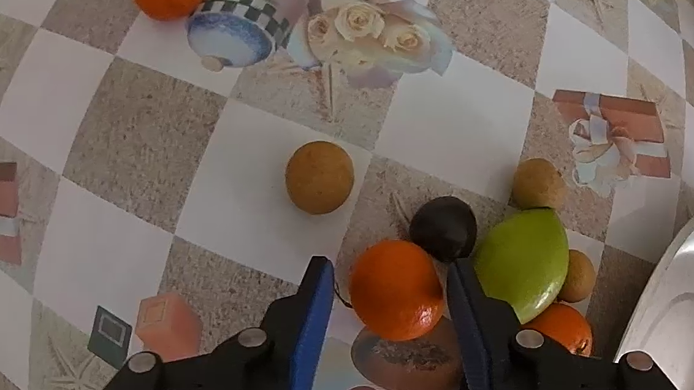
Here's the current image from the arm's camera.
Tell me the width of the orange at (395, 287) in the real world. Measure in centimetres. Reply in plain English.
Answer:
Side to side, the width of the orange at (395, 287) is about 3.1 centimetres.
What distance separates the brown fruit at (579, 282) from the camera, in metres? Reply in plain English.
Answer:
The distance from the camera to the brown fruit at (579, 282) is 0.146 metres.
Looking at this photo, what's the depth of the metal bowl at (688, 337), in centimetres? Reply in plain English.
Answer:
From where the picture was taken, the metal bowl at (688, 337) is about 18.6 centimetres away.
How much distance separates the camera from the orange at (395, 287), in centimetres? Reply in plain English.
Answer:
The range from the camera to the orange at (395, 287) is 11.9 centimetres.
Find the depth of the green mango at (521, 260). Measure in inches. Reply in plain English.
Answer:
The depth of the green mango at (521, 260) is 5.1 inches.
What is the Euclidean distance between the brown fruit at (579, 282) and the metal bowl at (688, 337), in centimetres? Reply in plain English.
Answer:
As the crow flies, the brown fruit at (579, 282) to the metal bowl at (688, 337) is 15.6 centimetres.
